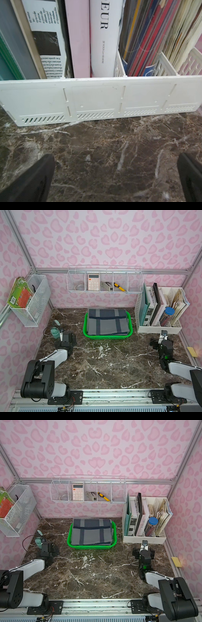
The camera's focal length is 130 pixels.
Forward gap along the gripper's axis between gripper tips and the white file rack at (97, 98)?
Roughly 100 millimetres.
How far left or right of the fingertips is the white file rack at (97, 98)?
26 millimetres left.
